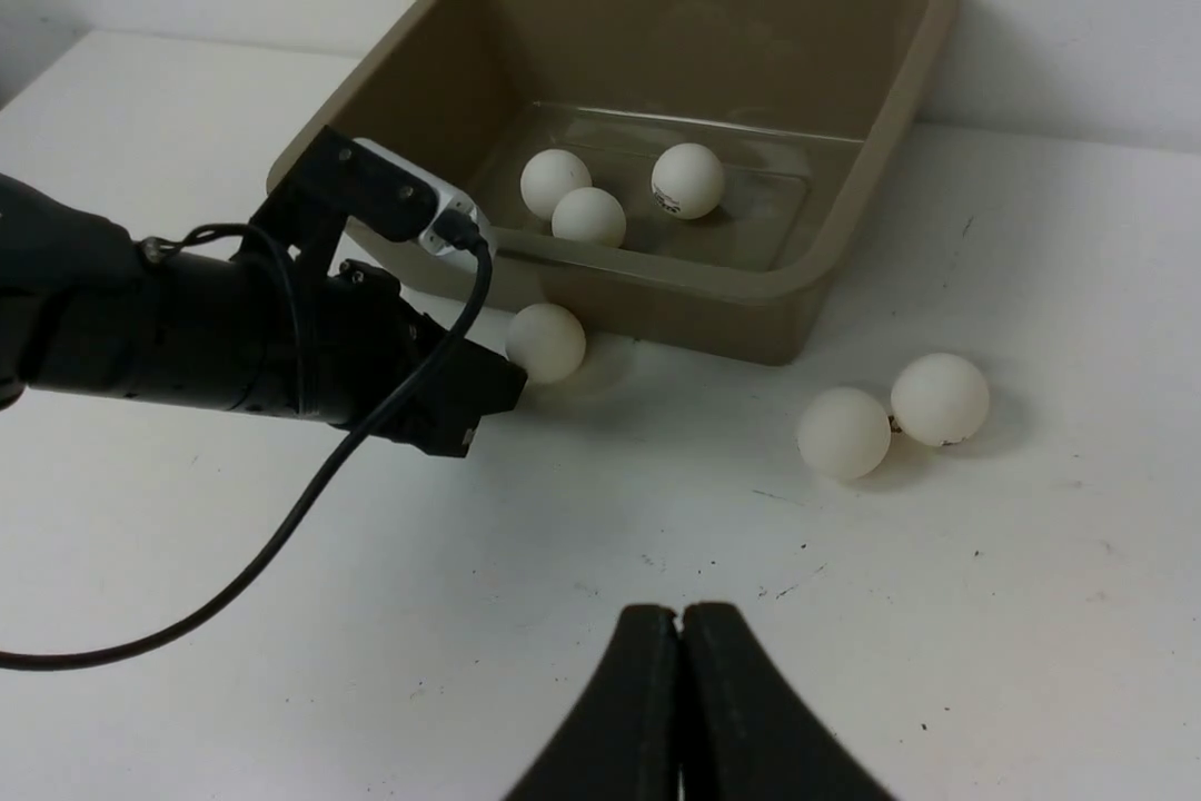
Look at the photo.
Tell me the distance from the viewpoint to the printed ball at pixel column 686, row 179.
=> ~0.535 meters.
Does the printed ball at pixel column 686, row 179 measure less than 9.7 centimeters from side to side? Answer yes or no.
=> Yes.
